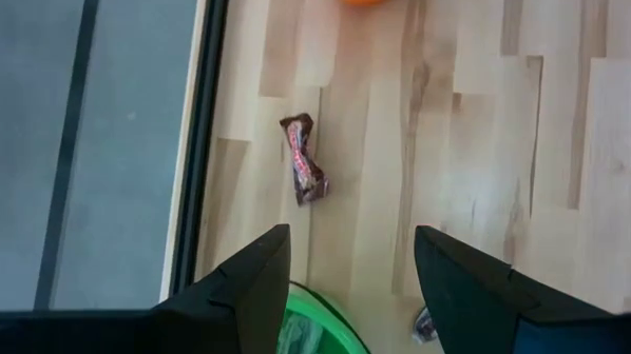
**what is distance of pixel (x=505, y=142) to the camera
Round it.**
Roughly 35cm.

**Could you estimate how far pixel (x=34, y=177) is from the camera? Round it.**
Roughly 149cm.

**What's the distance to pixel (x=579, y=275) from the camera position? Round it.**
Roughly 33cm.

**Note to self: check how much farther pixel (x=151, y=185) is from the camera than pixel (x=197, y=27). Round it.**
Roughly 93cm.

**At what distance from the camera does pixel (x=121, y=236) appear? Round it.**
Roughly 137cm.

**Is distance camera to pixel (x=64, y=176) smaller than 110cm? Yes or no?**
No.

